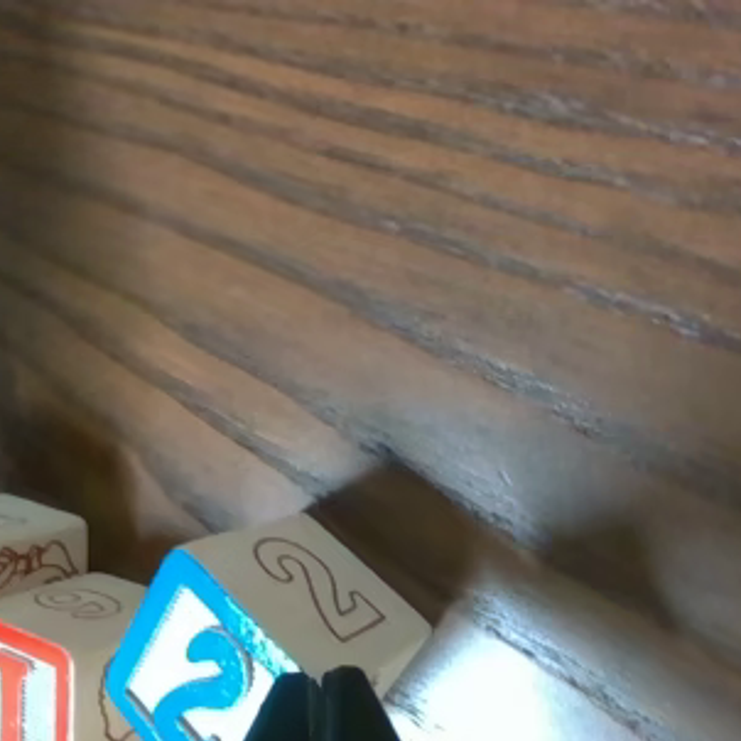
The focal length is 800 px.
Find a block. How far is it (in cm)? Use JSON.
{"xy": [263, 604], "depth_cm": 10.5}
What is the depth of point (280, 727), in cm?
7.9
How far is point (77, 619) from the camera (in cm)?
13.5
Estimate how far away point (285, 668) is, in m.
0.10
